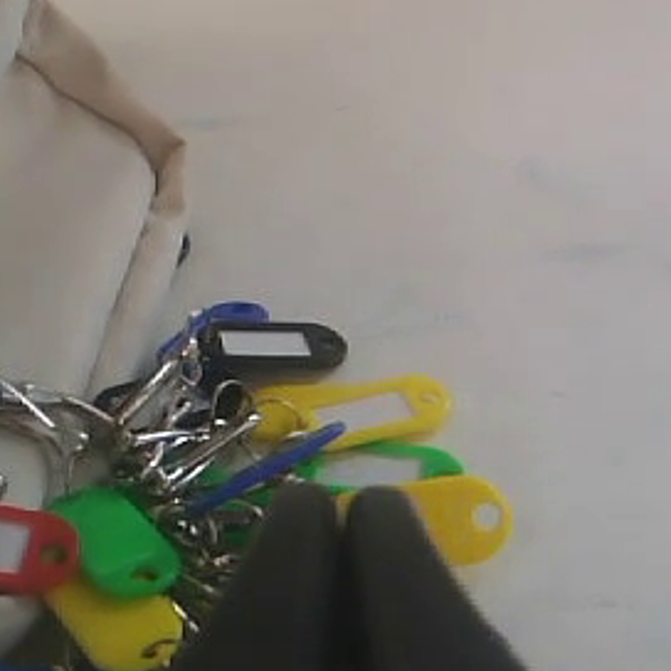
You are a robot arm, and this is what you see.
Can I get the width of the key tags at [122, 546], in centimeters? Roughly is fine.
2
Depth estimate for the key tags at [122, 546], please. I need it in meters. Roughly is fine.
0.30
